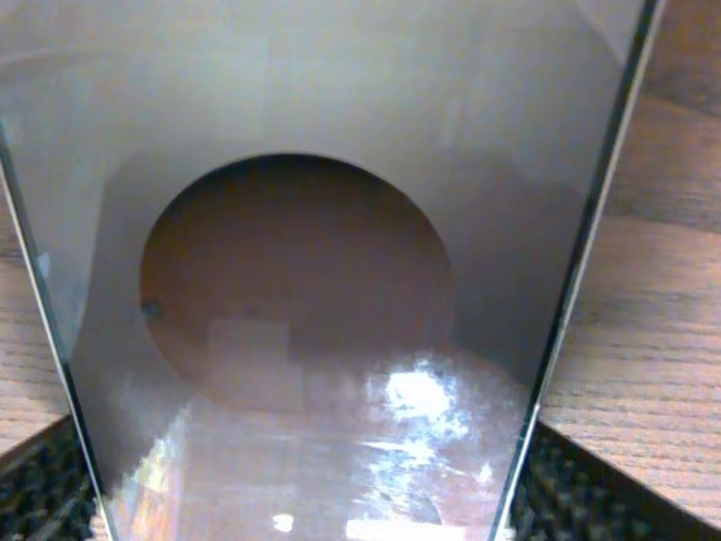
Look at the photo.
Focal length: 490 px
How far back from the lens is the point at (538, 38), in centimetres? 6.3 centimetres.
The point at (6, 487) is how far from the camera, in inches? 2.5 inches.
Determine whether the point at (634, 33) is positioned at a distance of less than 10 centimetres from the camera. Yes.
